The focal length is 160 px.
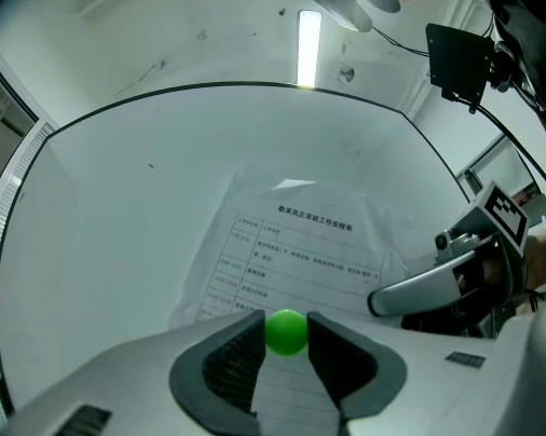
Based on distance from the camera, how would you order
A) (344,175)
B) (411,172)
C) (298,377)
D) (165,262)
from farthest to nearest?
(411,172)
(344,175)
(165,262)
(298,377)

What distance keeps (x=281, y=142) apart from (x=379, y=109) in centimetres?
40.3

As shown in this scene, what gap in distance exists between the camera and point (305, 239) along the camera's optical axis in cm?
15.3

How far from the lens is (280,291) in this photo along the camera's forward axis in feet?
0.42

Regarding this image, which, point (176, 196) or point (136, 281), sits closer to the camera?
point (136, 281)

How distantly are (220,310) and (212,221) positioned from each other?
0.08 metres

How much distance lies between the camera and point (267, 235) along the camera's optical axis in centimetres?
15.0

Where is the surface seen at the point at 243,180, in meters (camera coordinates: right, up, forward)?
(-0.032, 0.041, 0.176)

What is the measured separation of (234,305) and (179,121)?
0.27 meters

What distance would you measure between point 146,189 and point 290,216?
6.32 inches

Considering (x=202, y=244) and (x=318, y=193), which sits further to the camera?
(x=318, y=193)

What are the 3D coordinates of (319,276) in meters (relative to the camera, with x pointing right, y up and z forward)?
(0.042, -0.053, 0.137)

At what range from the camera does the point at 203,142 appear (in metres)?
0.20

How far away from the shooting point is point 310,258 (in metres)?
0.14

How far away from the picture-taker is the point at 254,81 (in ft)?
1.04

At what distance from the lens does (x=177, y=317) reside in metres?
0.11

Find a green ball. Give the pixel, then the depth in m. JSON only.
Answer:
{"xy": [287, 329], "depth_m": 0.093}

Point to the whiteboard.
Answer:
(103, 237)

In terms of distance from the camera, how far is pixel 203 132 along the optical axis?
209 millimetres
